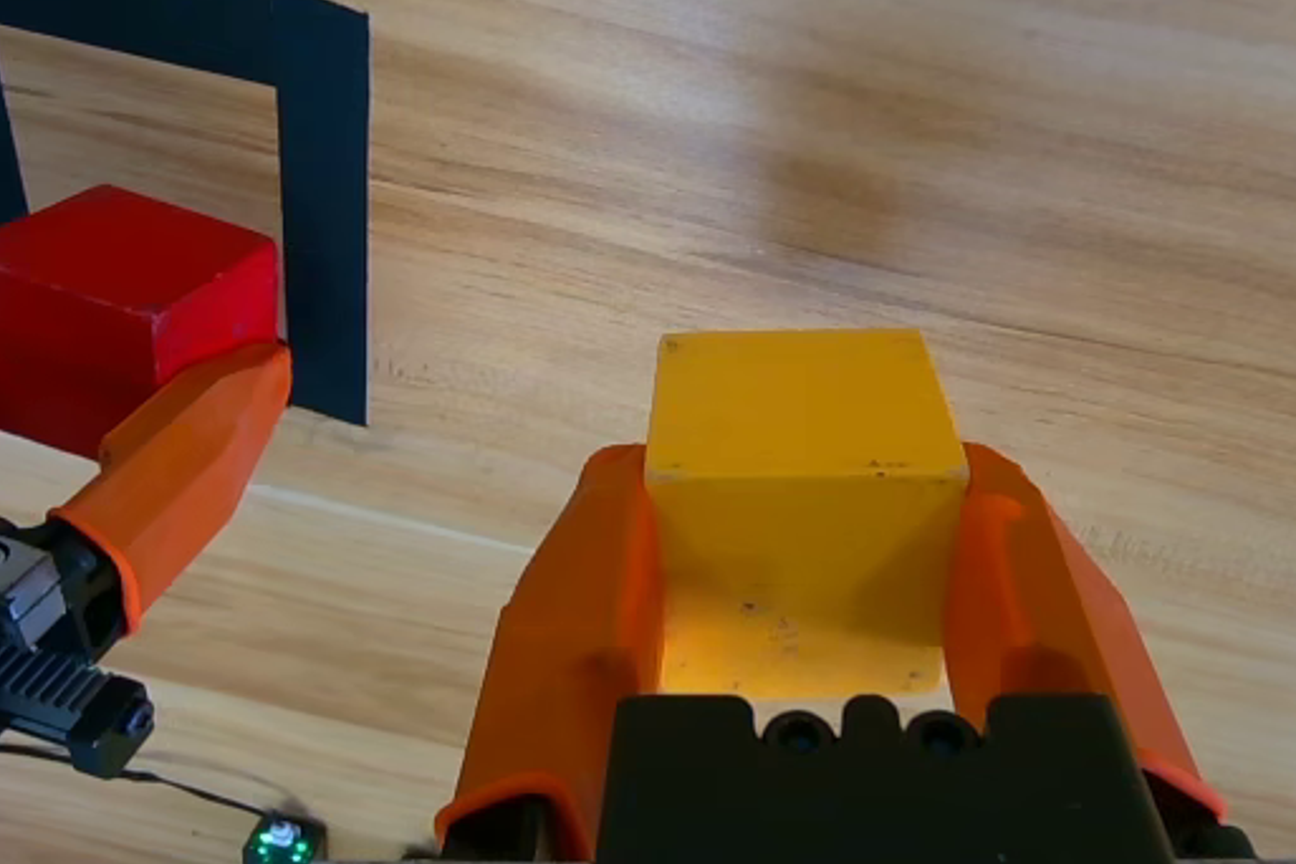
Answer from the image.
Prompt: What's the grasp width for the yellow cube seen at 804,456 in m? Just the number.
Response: 0.039

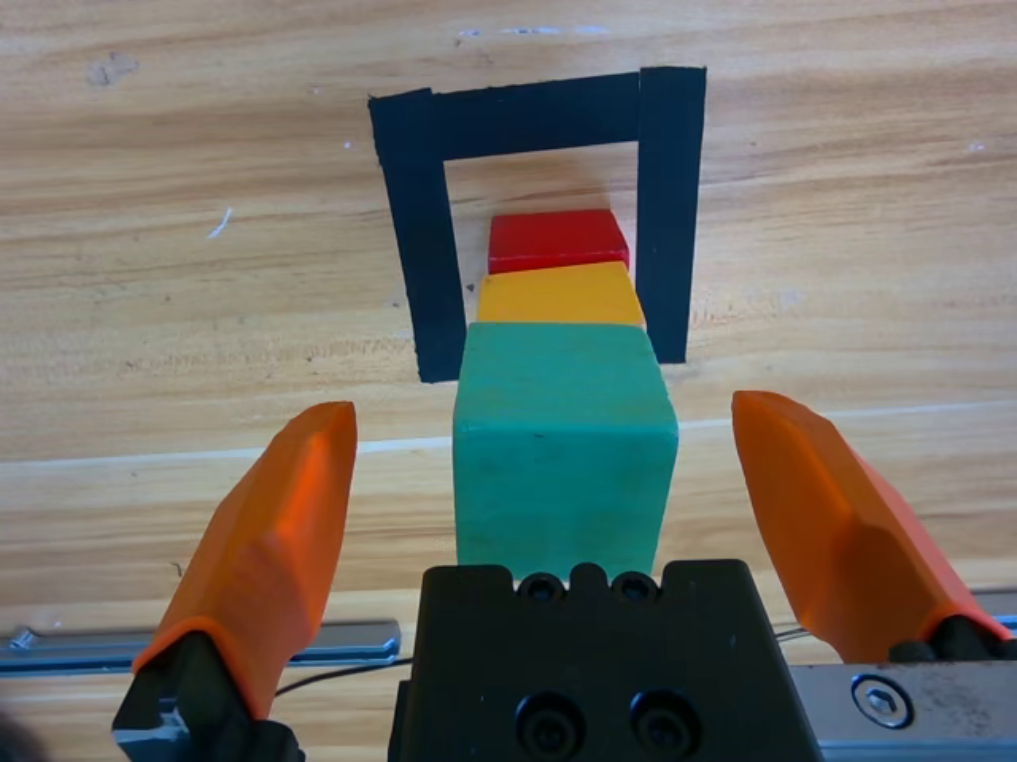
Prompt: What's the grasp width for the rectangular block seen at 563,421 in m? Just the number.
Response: 0.040

